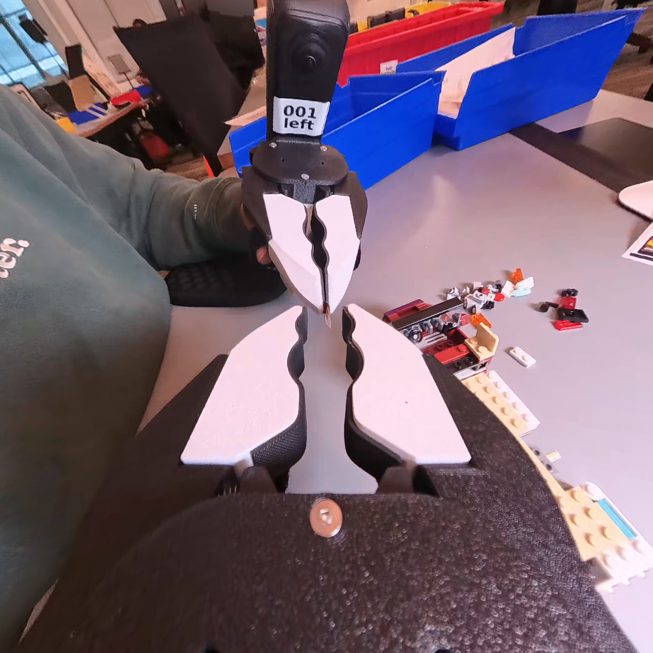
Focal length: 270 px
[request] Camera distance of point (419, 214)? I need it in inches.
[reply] 14.4
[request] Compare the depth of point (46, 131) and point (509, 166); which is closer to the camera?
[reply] point (46, 131)
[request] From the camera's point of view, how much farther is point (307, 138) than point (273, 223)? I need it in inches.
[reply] 1.6
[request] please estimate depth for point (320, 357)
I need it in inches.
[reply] 10.0
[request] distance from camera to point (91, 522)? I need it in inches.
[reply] 2.1
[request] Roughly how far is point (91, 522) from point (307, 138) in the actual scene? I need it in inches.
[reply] 9.9
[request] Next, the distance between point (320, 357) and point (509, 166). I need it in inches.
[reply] 15.8
